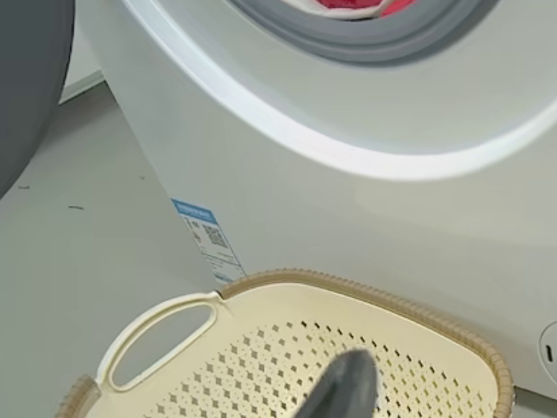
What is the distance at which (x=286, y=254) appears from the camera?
0.660 m

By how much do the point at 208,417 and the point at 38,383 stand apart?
311mm

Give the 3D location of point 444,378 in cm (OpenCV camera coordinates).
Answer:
(12.1, 12.6, 49.6)

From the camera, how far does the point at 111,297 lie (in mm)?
935

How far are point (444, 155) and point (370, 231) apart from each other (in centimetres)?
10.8

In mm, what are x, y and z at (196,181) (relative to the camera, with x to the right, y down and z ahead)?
(-73, -23, 694)

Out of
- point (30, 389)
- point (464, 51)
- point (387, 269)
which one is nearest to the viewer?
point (464, 51)

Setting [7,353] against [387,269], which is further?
[7,353]

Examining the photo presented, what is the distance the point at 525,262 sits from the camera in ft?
1.502

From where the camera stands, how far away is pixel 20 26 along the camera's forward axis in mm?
565

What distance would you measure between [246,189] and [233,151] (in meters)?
0.037

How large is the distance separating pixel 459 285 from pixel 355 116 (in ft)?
0.484

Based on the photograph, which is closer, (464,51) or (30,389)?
(464,51)

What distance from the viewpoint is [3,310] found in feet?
3.217

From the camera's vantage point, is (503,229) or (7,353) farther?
(7,353)

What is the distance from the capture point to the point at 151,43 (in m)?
0.623

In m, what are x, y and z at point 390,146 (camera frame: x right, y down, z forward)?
(0.081, -0.047, 0.510)

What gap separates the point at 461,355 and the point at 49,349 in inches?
22.28

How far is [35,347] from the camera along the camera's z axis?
0.884 m

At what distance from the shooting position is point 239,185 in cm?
64.7

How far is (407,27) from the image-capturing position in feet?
1.472

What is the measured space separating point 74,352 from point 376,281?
422mm

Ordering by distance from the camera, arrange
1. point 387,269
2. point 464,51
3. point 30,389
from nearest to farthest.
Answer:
1. point 464,51
2. point 387,269
3. point 30,389
